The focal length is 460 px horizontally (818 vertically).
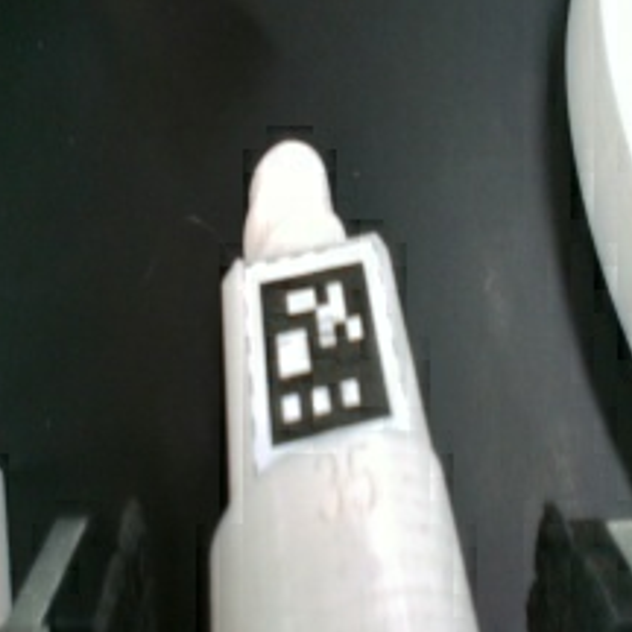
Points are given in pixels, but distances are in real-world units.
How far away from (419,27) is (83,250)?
0.357 feet

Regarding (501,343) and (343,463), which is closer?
(343,463)

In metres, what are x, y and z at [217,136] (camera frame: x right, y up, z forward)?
(-0.029, 0.030, 0.135)

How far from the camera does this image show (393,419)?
0.241ft

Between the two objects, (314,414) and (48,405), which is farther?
(48,405)

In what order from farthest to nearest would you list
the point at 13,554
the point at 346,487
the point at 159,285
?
the point at 159,285
the point at 13,554
the point at 346,487

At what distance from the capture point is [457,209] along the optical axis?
0.13 meters

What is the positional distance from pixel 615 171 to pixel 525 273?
27 millimetres

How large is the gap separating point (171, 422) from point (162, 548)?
0.054ft

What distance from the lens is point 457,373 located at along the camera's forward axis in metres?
0.12

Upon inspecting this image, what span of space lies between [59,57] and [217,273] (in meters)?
0.07

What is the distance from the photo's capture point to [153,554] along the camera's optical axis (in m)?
0.10

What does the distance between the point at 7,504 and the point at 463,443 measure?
4.12 inches

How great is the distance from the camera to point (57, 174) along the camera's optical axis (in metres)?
0.13

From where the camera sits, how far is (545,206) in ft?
0.44

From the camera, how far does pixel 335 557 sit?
0.206 ft

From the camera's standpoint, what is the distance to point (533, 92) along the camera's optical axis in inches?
5.75

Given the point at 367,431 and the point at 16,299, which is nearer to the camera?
the point at 367,431

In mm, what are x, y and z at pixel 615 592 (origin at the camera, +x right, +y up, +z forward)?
(44, -23, 68)

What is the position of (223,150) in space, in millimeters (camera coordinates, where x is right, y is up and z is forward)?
(-27, 27, 133)

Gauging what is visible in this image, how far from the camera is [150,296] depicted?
11.9 centimetres

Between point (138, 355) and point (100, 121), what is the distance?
1.81 inches

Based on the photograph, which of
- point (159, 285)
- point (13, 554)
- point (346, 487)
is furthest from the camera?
point (159, 285)
